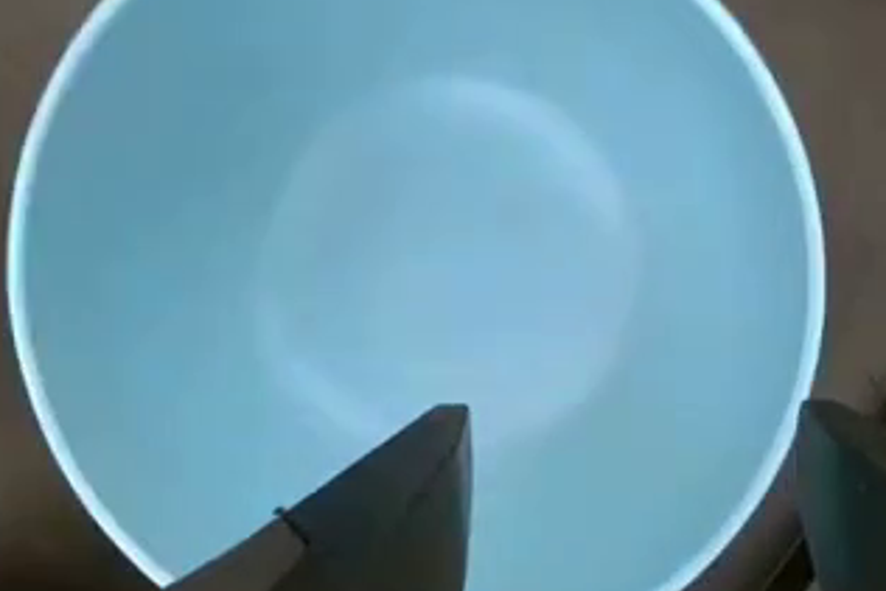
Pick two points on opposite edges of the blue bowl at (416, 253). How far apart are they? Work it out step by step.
Physical size ~ 15.1 cm
Edges: (28, 129), (810, 382)
Apparent size = sqrt((810 - 28)**2 + (382 - 129)**2) = 822 px
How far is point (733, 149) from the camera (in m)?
0.18
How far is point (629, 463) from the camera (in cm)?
20.1
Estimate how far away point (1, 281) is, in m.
0.24
